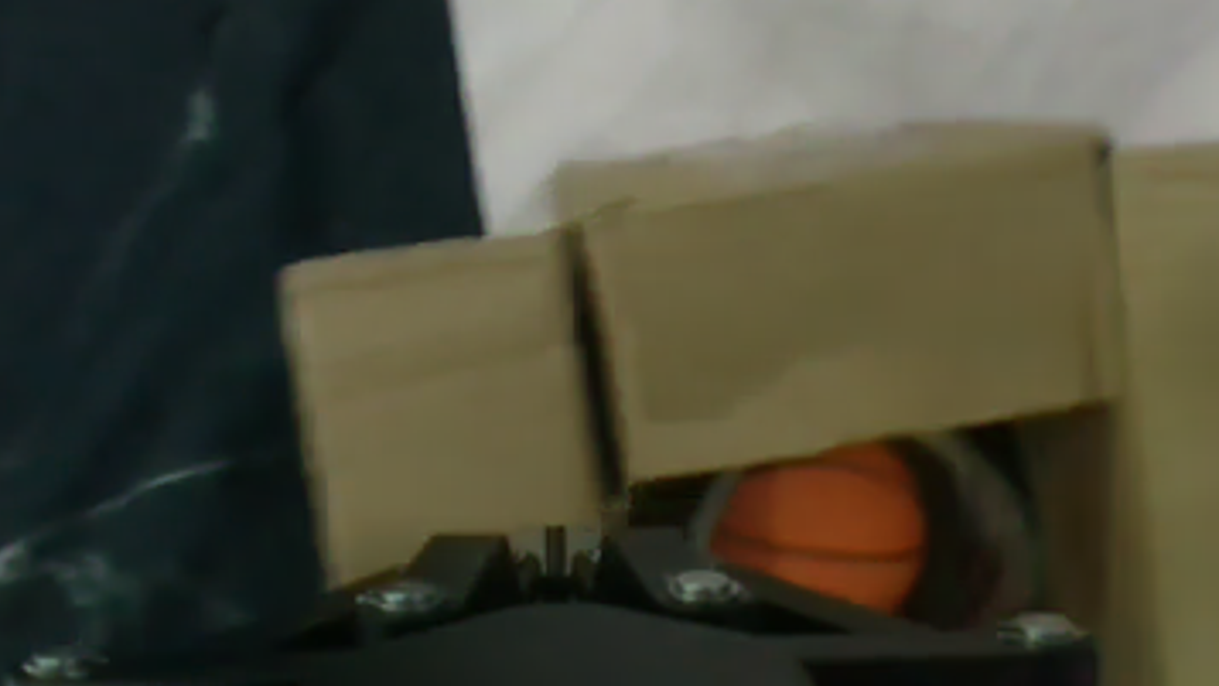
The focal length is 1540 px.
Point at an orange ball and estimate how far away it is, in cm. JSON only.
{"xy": [821, 527], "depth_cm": 38.6}
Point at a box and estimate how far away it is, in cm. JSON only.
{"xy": [797, 295], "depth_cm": 30.4}
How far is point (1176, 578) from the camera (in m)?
0.30
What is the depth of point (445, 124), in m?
0.44
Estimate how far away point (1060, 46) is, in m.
0.45
